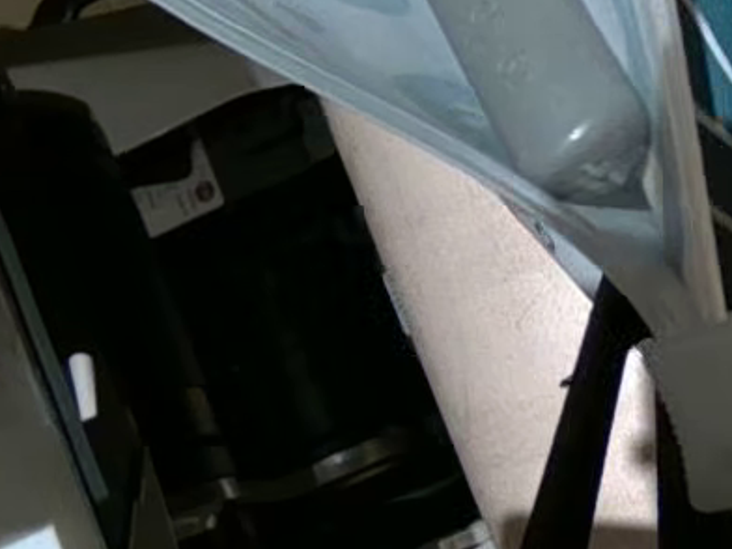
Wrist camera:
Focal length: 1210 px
the surface at 417,226 camera depth - 216 millimeters
z offset the surface at 122,56 from the surface at 505,331 - 572 millimeters
more distant: the surface at 131,47 or the surface at 6,426 - The surface at 131,47
shallower of the surface at 506,422 and the surface at 71,456 - The surface at 506,422
d(the surface at 6,426, the surface at 71,456) - 25 millimeters
